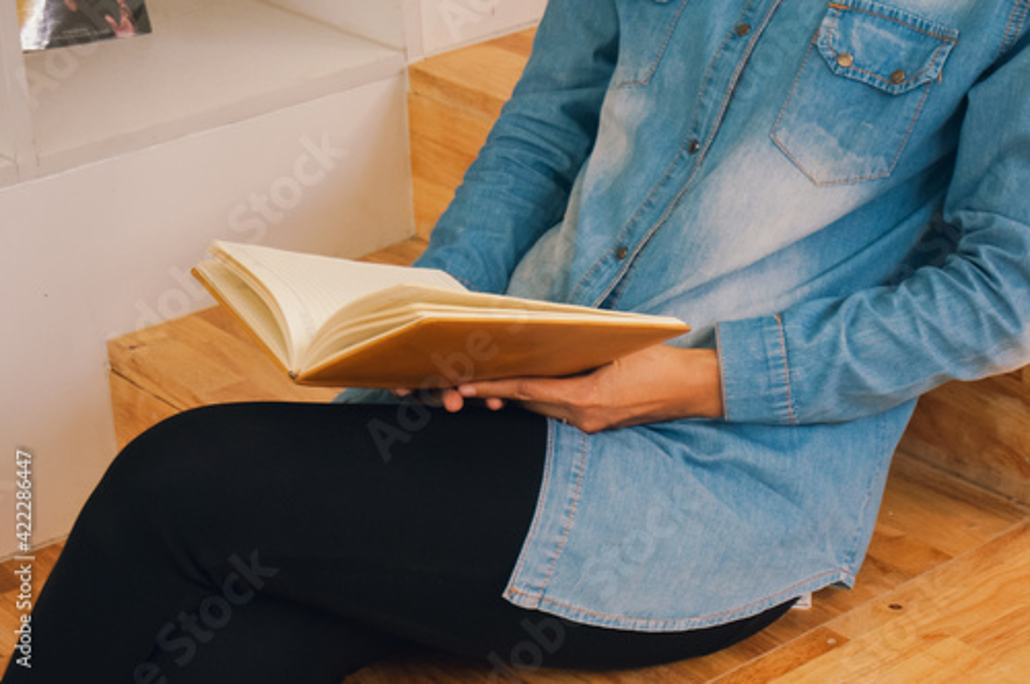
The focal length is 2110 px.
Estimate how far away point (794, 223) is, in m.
1.315
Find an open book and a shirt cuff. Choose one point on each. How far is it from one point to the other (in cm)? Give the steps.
Open book: at (408, 324), depth ≈ 111.6 cm
Shirt cuff: at (757, 371), depth ≈ 128.0 cm
Gap across the image ≈ 20.5 cm
Depth gap = 128.0 - 111.6 = 16.4 cm
Distance = sqrt(gap across the image^2 + depth gap^2) = sqrt(20.5^2 + 16.4^2) = 26.3 cm
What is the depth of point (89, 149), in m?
1.768
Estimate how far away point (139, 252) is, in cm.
183.2
